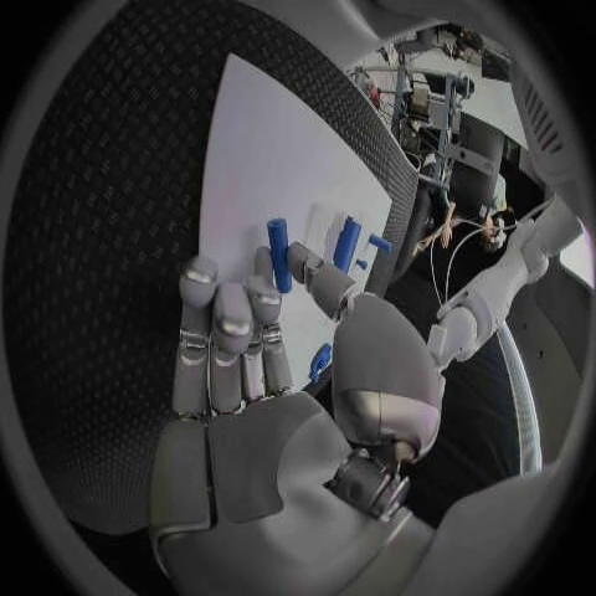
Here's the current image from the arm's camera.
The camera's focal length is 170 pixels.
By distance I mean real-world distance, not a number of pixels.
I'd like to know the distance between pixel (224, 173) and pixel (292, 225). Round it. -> 0.08 metres.
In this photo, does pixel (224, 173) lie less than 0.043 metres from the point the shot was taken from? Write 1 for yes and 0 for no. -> 0
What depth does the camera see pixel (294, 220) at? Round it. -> 0.15 metres.
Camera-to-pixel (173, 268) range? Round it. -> 0.10 metres.
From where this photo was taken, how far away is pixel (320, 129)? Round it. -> 0.13 metres.
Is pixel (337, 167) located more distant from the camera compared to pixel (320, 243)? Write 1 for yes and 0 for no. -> 0
